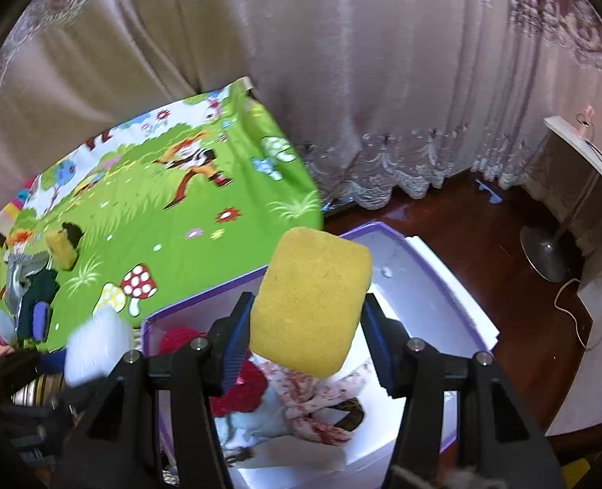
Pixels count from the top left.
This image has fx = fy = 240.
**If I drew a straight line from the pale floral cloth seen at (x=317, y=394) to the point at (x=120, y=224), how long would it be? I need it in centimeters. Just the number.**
38.4

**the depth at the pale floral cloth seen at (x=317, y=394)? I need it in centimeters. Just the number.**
23.1

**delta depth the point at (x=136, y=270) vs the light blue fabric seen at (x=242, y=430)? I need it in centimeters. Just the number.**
5.2

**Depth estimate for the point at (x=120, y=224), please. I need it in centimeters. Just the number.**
32.0

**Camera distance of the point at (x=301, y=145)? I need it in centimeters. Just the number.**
71.3

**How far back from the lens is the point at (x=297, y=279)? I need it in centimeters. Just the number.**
10.7

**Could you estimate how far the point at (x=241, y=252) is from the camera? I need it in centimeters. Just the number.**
27.1

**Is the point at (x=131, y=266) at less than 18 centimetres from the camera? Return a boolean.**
false

